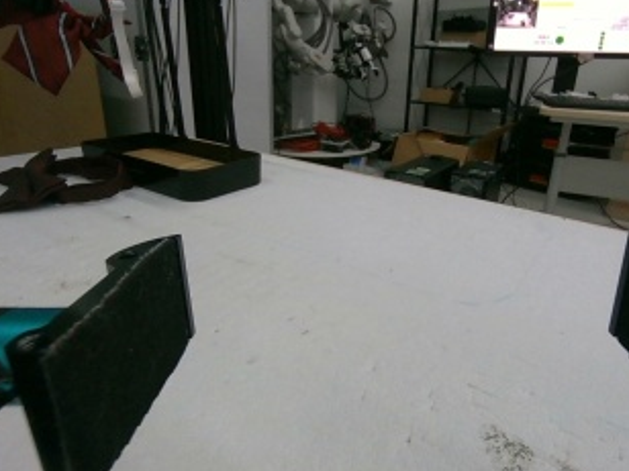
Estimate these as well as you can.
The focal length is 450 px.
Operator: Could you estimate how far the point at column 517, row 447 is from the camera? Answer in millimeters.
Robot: Around 160 mm
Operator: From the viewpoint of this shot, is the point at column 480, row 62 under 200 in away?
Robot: Yes
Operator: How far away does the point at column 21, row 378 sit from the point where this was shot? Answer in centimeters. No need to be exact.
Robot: Around 6 cm
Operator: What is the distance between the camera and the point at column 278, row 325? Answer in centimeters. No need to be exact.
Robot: Around 24 cm
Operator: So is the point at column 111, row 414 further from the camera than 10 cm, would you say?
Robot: No
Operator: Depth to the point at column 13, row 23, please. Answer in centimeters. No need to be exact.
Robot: Around 48 cm
